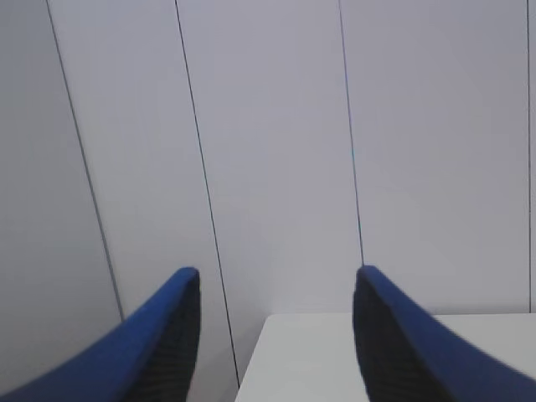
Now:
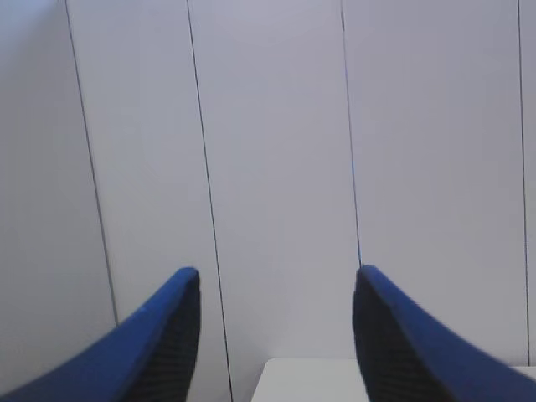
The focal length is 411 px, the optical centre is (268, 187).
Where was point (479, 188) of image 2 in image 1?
[482, 136]
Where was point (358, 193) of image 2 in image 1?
[356, 147]
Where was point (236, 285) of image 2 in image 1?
[233, 245]
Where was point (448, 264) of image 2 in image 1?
[449, 216]
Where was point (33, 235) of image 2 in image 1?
[19, 202]
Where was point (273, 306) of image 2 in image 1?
[271, 264]
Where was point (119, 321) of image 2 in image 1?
[117, 285]
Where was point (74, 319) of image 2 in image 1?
[69, 285]
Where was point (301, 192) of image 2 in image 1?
[296, 147]
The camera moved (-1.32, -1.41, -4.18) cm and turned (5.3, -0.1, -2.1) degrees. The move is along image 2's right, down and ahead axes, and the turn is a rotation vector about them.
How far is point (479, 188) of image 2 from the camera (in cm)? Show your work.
Same point in image 1: (482, 136)
Lens distortion: small
Corrected for the turn = (482, 136) rotated by (-5.3, 0.1, 2.1) degrees = (483, 182)
Parallax in y = 182 - 188 = -6 px, too small to triangulate
Depth by eye ≈ 102.7 cm
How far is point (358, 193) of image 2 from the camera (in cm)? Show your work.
Same point in image 1: (356, 147)
Lens distortion: small
Corrected for the turn = (356, 147) rotated by (-5.3, 0.1, 2.1) degrees = (357, 188)
Parallax in y = 188 - 193 = -5 px, too small to triangulate
Depth by eye ≈ 108.4 cm
